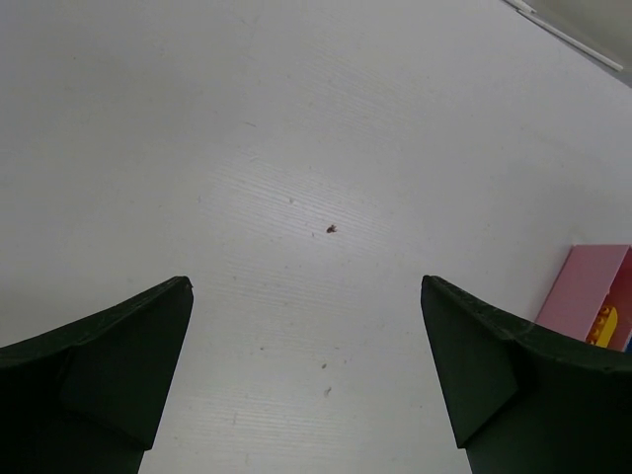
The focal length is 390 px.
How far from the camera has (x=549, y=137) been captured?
530mm

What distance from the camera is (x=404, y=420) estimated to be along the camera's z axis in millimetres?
438

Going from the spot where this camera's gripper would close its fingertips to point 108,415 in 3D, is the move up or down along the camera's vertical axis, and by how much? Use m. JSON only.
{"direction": "down", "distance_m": 0.026}

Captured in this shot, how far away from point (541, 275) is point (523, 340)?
0.513 meters

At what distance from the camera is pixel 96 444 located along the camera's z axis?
88 mm

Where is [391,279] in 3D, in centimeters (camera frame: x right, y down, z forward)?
(8.1, 4.2, 43.1)

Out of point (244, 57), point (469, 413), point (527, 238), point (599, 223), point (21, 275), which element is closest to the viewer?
point (469, 413)

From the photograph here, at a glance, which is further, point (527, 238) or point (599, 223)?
point (599, 223)

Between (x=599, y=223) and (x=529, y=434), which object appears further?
(x=599, y=223)

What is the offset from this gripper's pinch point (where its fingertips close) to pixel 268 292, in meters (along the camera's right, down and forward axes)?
(-0.043, 0.033, 0.227)

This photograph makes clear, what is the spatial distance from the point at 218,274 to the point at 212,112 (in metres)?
0.150

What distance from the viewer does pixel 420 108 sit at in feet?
1.460

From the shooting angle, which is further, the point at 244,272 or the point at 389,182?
the point at 389,182

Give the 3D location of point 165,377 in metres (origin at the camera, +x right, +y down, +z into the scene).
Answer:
(-0.051, 0.045, 0.127)

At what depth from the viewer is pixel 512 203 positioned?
50.2 centimetres

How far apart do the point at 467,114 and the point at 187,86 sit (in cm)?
32.8

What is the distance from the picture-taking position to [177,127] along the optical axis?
0.343 m

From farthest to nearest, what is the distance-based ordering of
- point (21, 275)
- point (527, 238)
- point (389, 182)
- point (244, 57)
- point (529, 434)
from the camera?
1. point (527, 238)
2. point (389, 182)
3. point (244, 57)
4. point (21, 275)
5. point (529, 434)

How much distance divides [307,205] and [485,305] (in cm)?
29.4

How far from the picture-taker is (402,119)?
435 mm

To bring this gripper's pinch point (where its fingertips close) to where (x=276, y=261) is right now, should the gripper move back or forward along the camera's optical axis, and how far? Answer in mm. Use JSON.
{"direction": "forward", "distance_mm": 230}

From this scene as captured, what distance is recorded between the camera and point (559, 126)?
0.538m

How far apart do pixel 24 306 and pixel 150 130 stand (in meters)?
0.174

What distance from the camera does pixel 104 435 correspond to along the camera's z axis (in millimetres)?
92

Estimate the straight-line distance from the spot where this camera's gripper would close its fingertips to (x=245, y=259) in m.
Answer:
0.227

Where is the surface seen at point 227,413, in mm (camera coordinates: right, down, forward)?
(-86, 161, 362)

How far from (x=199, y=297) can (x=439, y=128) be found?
32.9 cm
